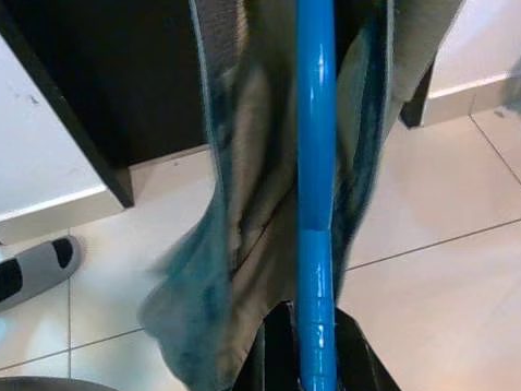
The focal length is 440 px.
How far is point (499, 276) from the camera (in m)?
0.90
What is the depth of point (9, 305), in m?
1.00
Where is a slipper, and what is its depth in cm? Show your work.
Position in the image: (33, 272)
Opposite edges: (20, 253), (37, 293)
Size in the image = √((37 − 20)² + (293 − 253)²) = 43 px
Physical size ≈ 10.1 cm
Depth = focal length × physical size / size in the image = 440 × 10.1 / 43 = 103.3 cm
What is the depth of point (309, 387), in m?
0.07
